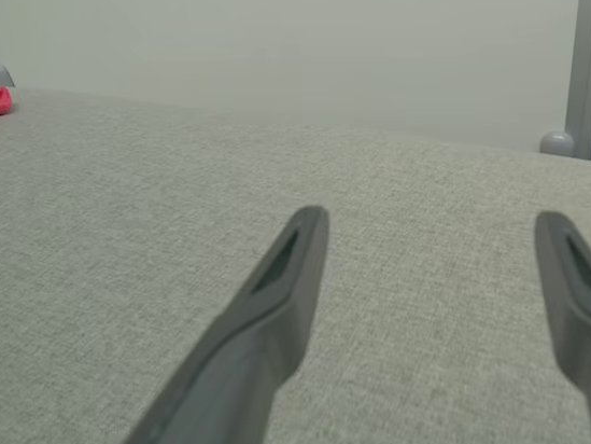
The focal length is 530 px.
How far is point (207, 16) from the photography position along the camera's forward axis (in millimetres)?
720

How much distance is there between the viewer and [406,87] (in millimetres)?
608

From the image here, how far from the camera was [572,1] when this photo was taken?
453 mm

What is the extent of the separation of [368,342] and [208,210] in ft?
0.401

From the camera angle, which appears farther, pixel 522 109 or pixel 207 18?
pixel 207 18

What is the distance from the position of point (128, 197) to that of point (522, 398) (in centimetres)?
22.1

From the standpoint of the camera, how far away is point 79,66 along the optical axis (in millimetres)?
921

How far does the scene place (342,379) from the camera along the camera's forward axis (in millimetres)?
172

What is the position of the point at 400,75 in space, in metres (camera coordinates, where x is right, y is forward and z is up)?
(0.120, 0.602, 0.171)

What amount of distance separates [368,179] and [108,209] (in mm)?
129

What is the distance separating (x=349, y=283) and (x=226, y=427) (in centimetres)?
14.2

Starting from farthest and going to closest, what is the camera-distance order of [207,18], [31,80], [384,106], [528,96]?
[31,80], [207,18], [384,106], [528,96]

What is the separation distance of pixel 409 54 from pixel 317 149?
0.310 m

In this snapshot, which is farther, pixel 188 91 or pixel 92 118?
pixel 188 91

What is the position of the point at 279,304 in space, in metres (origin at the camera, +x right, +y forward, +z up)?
(-0.002, 0.084, -0.012)

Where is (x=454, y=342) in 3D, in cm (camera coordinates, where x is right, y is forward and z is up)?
(5.3, 17.4, -4.1)

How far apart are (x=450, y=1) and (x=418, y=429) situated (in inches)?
19.21

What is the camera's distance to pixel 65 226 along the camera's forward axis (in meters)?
0.283

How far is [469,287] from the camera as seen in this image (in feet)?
0.636

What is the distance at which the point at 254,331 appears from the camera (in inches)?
3.17

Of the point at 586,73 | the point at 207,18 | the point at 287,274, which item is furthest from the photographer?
the point at 207,18

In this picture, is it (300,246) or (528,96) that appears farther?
(528,96)

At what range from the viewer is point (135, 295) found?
22.7 centimetres
